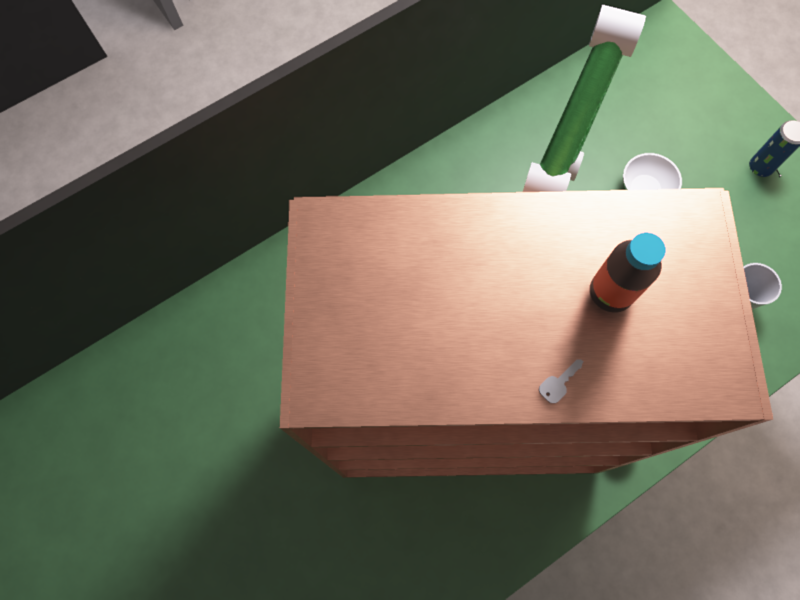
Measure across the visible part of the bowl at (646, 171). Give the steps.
True size ~ 10.7 cm
Endpoints: (624, 171), (678, 171)
Apparent size = 678 - 624 = 54 px
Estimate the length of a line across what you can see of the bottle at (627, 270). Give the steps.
True size ~ 4.5 cm
Endpoints: (610, 253), (646, 289)
Apparent size = sqrt((646 - 610)**2 + (289 - 253)**2) = 51 px
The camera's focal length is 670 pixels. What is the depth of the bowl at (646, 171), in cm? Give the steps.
Distance from the camera = focal length * true size / apparent size = 670 * 10.7 / 54 = 132.8 cm
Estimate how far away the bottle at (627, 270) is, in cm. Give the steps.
Distance from the camera = focal length * true size / apparent size = 670 * 4.5 / 51 = 59.1 cm
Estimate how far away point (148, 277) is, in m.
1.225
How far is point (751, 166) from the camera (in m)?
1.396
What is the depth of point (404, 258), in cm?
68.1
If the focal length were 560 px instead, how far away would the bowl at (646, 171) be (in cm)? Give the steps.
Distance from the camera = focal length * true size / apparent size = 560 * 10.7 / 54 = 111.0 cm
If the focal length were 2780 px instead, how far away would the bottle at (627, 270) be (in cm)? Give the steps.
Distance from the camera = focal length * true size / apparent size = 2780 * 4.5 / 51 = 245.3 cm
